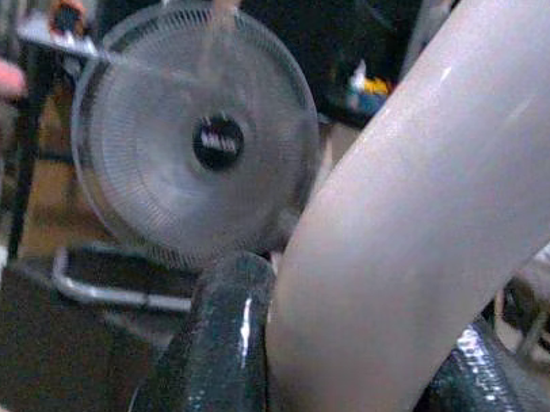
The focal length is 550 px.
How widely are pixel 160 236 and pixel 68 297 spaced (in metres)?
0.172

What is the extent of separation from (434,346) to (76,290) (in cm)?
85.9

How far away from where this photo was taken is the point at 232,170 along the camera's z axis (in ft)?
2.884

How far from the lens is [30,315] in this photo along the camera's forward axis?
35.05 inches

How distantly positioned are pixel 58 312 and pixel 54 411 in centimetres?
18.1

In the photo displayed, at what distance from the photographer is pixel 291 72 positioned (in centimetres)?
94.1

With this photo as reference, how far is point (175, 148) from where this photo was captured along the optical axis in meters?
0.846

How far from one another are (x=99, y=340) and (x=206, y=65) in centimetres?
45.9

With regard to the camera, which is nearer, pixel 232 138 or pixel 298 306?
pixel 298 306

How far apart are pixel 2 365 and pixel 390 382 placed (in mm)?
1034

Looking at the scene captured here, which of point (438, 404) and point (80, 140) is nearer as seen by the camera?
point (438, 404)

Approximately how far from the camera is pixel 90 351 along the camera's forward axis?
2.797ft

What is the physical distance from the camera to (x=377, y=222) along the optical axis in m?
0.057

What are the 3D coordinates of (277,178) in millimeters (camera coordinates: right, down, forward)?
(3, -46, 928)

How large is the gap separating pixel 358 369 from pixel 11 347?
39.37 inches

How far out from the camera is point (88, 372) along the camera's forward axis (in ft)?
2.818

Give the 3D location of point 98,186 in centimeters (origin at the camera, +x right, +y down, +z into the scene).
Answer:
(-26.4, -2.9, 82.2)

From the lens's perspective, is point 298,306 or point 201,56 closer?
point 298,306

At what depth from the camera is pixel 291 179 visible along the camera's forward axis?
0.948 m

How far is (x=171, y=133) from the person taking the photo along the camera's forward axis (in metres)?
0.842

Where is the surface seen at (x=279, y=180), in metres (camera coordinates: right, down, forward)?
(0.008, -0.042, 0.933)
